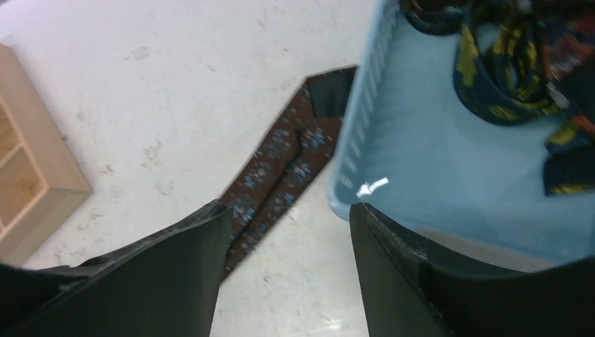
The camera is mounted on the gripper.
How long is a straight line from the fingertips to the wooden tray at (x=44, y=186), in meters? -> 0.336 meters
